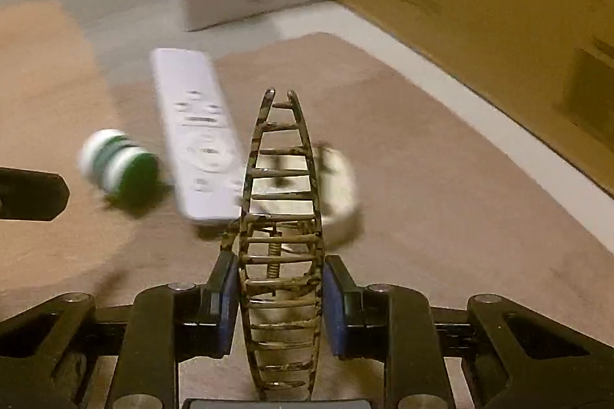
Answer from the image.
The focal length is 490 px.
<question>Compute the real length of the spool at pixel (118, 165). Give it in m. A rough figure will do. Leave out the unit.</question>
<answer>0.05</answer>
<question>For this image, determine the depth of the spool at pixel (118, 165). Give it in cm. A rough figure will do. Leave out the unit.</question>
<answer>23</answer>
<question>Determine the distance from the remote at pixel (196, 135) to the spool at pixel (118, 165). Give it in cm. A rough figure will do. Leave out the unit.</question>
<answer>5</answer>
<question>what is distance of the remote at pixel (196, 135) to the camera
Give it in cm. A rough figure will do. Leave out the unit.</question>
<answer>26</answer>
